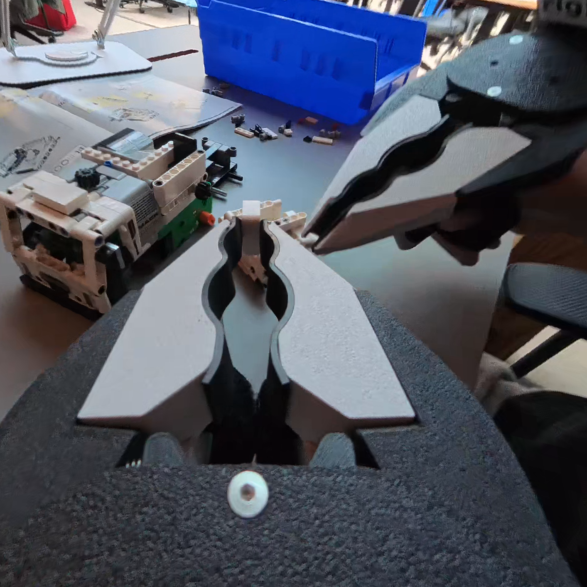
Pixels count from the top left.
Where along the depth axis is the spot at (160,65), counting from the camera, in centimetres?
50.3 cm
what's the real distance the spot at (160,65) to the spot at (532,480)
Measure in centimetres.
68.3 cm
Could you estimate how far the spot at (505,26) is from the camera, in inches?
107.4 in
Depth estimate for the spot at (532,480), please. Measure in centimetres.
26.3 cm
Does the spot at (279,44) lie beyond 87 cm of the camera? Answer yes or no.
No
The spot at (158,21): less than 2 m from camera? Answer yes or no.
No
